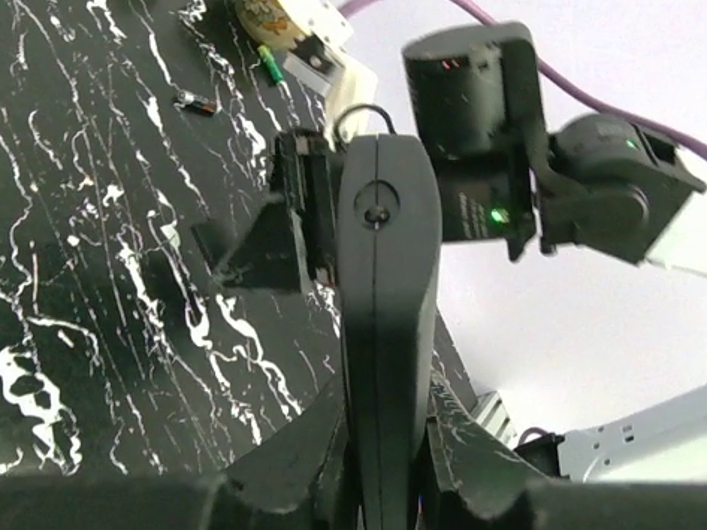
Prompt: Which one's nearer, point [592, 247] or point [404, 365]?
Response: point [404, 365]

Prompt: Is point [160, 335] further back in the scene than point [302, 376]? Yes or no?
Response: no

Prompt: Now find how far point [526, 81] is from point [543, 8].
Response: about 21.5 inches

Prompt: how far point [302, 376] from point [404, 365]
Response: about 16.5 inches

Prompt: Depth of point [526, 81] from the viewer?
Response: about 11.7 inches

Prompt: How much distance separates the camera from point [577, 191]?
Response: about 12.0 inches

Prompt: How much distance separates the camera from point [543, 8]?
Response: about 30.0 inches

